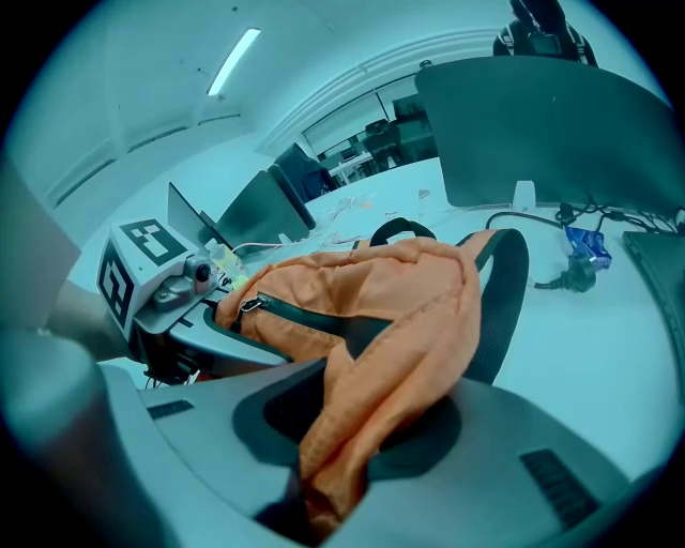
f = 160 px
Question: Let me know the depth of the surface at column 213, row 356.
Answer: 8.6 centimetres.

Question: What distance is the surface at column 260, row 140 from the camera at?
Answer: 271.5 centimetres.

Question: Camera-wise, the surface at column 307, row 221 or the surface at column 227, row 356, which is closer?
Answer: The surface at column 227, row 356.

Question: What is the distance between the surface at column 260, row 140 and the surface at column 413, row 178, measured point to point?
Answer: 403.9 centimetres.

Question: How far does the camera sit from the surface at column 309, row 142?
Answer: 296.1 centimetres.

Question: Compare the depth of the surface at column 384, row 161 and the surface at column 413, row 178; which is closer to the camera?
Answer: The surface at column 413, row 178.

